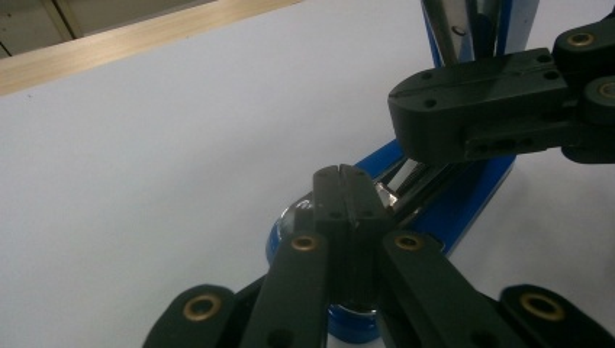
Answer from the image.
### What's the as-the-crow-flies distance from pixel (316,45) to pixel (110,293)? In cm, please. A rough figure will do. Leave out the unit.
21

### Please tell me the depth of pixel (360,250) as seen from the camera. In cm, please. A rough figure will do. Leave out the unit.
6

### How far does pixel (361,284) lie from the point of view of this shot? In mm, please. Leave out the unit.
68

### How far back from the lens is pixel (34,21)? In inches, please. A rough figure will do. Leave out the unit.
39

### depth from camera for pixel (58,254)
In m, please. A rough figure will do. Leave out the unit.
0.13

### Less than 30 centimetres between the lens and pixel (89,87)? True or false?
true

